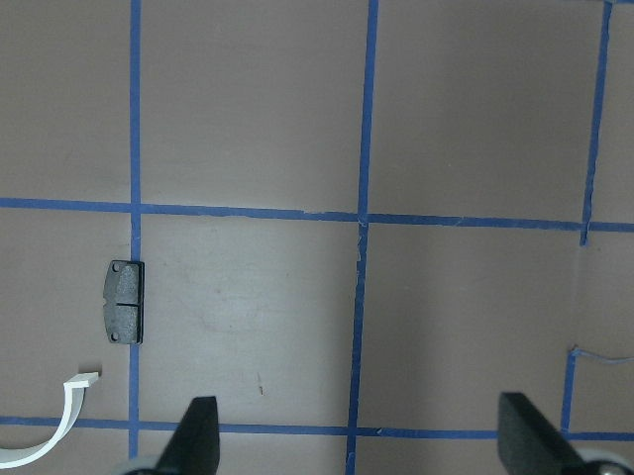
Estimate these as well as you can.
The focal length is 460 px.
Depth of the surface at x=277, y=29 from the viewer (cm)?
Roughly 46.2 cm.
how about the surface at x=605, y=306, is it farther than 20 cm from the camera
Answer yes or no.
Yes.
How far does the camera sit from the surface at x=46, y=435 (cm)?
Roughly 52.0 cm.
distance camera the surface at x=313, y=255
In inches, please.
Roughly 19.7 in.
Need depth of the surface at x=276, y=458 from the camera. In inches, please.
Roughly 21.1 in.
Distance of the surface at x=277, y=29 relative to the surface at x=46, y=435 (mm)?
Roughly 512 mm.
